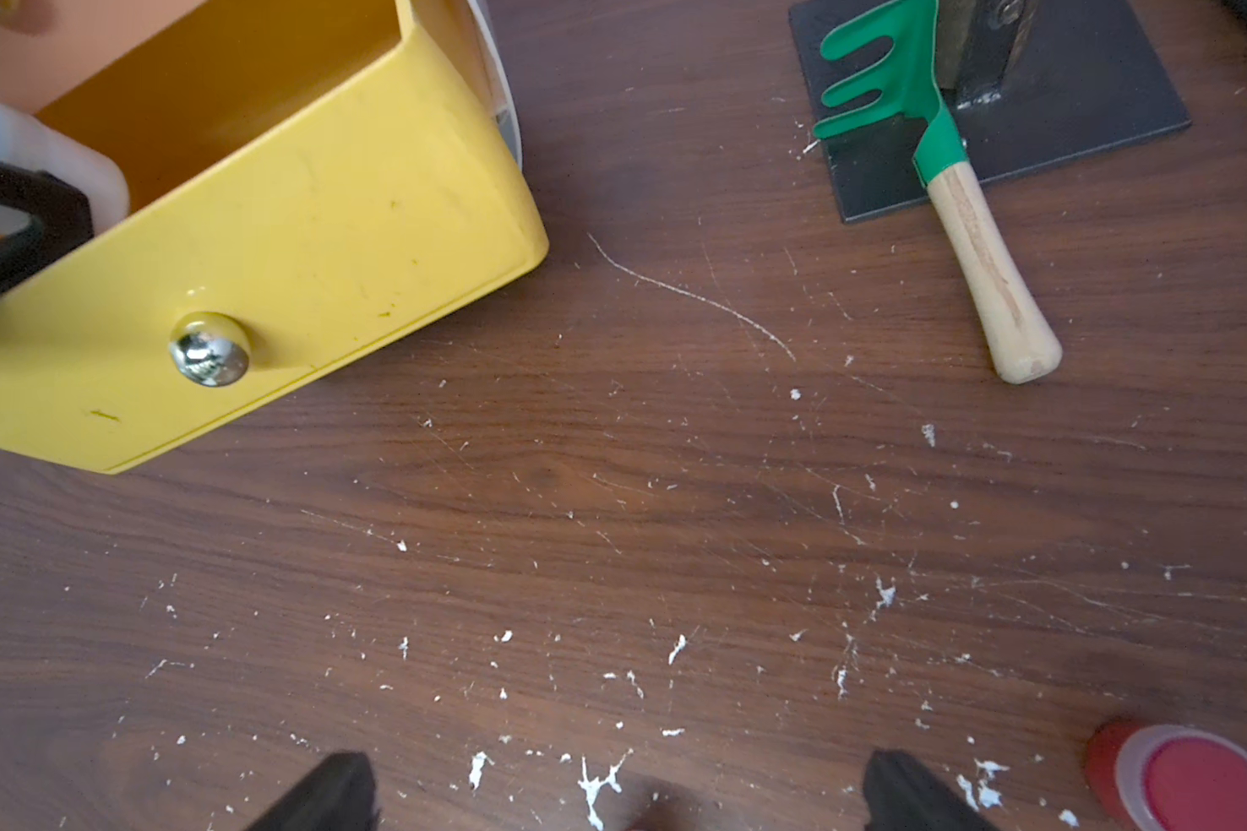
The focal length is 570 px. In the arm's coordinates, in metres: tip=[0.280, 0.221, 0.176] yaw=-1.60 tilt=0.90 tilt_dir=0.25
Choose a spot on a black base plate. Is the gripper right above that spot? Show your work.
Black base plate: pixel (1072, 84)
Spot straight below the gripper: (717, 744)
Error right in the image ≈ 0.189 m
Error up in the image ≈ 0.270 m
Image right, in the arm's axes = (cos(yaw), sin(yaw)) = (cos(-1.60), sin(-1.60)) = (-0.029, -1.000)
Image up, in the arm's axes = (-sin(yaw), cos(yaw)) = (1.000, -0.029)
Move = error right × image right + error up × image up = 0.189 × (-0.029, -1.000) + 0.270 × (1.000, -0.029) = (0.265, -0.197) m
New position = tip + move = (0.280, 0.221) + (0.265, -0.197) = (0.545, 0.024) m
Length of the move = √(0.265² + (-0.197)²) = 0.330 m
Lined up (within 0.02 m)? 0.330 ≥ 0.02, so no
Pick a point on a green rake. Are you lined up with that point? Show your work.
Green rake: pixel (933, 164)
Spot straight below the gripper: (717, 744)
Error right in the image ≈ 0.115 m
Error up in the image ≈ 0.218 m
Image right, in the arm's axes = (cos(yaw), sin(yaw)) = (cos(-1.60), sin(-1.60)) = (-0.029, -1.000)
Image up, in the arm's axes = (-sin(yaw), cos(yaw)) = (1.000, -0.029)
Move = error right × image right + error up × image up = 0.115 × (-0.029, -1.000) + 0.218 × (1.000, -0.029) = (0.215, -0.121) m
New position = tip + move = (0.280, 0.221) + (0.215, -0.121) = (0.495, 0.100) m
Length of the move = √(0.215² + (-0.121)²) = 0.247 m
Lined up (within 0.02 m)? 0.247 ≥ 0.02, so no
